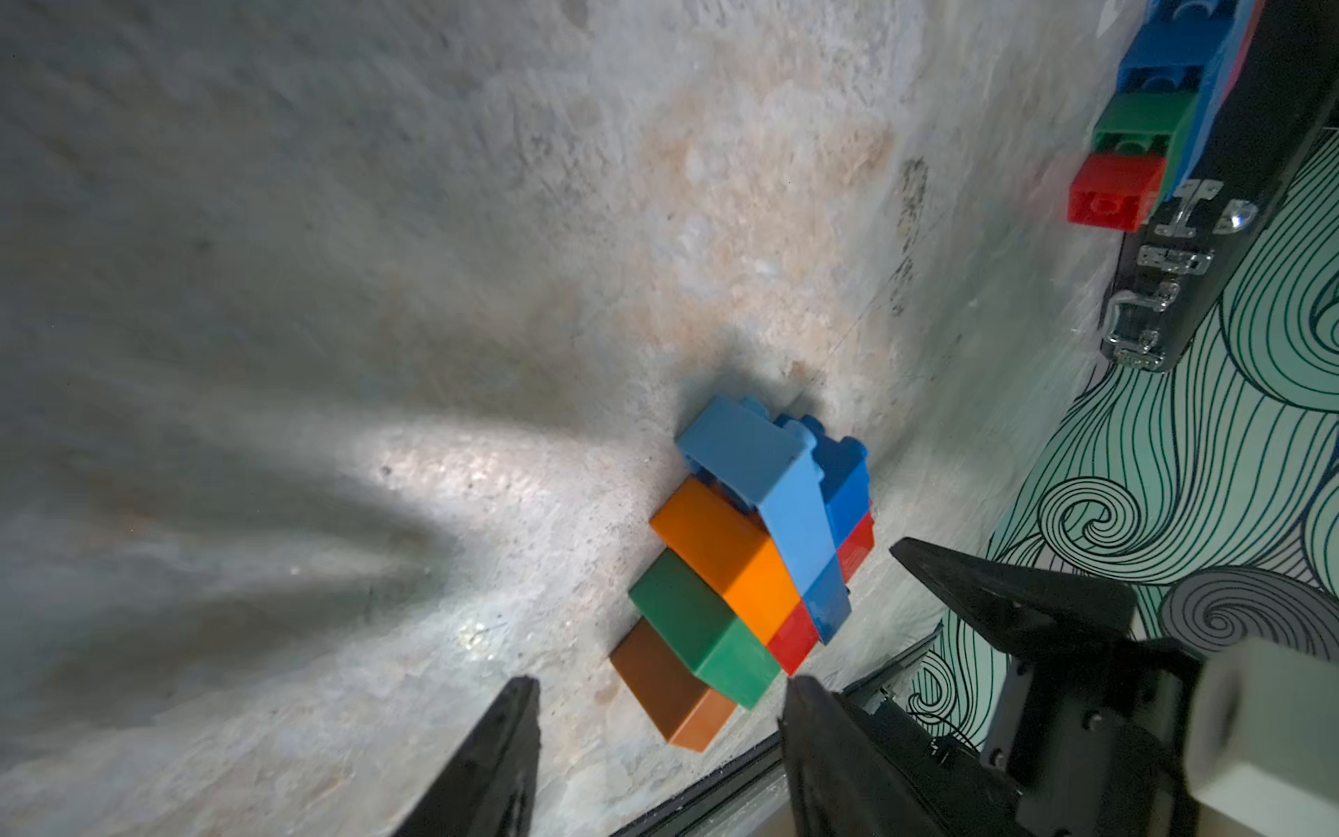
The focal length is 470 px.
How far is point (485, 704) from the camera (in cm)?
12.6
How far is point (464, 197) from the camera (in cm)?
7.3
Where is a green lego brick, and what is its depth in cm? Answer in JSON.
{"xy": [1146, 123], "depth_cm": 22.6}
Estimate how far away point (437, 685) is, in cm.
11.2
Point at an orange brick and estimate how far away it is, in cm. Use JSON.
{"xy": [722, 545], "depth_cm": 12.4}
